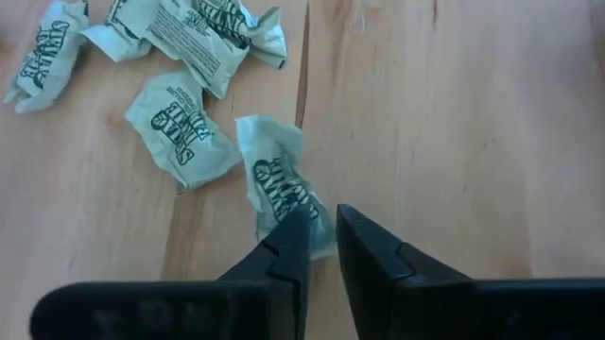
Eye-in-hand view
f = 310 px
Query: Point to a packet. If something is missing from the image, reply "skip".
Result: column 269, row 161
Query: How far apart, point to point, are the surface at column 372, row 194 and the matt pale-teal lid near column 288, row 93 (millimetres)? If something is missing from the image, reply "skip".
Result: skip
